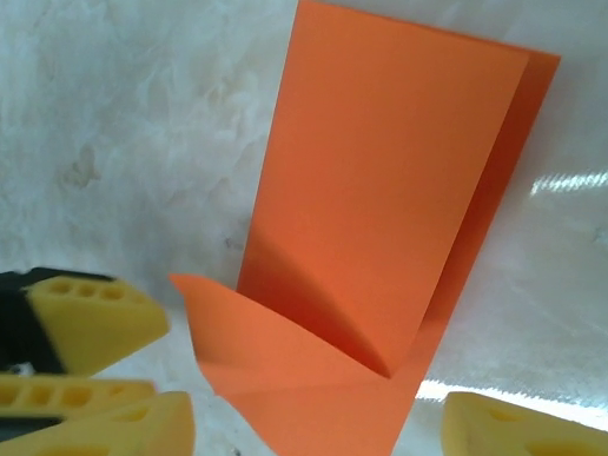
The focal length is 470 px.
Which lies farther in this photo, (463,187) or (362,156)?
(362,156)

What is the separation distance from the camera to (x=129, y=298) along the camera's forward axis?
0.725 ft

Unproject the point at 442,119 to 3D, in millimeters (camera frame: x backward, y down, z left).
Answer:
(-128, -30, -38)

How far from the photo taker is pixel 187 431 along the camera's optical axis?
0.092 m

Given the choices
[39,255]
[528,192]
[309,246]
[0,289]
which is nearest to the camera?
[528,192]

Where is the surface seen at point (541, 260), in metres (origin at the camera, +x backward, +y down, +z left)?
(-0.122, 0.009, -0.064)

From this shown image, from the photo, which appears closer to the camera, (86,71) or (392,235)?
(392,235)

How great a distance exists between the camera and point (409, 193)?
0.460 feet

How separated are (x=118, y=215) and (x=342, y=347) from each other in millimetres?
188

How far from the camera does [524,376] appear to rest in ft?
0.422

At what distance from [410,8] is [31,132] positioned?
352 mm

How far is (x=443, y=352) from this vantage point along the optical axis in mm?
146

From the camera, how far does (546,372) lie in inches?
4.90

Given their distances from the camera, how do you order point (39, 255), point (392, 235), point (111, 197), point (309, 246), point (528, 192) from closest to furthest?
point (528, 192)
point (392, 235)
point (309, 246)
point (111, 197)
point (39, 255)

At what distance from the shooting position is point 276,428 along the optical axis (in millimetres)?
206

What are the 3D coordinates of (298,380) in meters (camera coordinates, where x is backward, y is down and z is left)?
(-0.188, 0.062, 0.002)

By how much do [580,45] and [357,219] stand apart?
0.080 m

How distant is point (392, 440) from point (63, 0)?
0.330 metres

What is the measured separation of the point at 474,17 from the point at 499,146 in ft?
0.120

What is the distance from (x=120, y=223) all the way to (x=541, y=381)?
25.1cm

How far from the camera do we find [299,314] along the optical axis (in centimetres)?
18.3

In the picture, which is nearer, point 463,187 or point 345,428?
point 463,187

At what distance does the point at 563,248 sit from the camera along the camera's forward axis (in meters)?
0.118
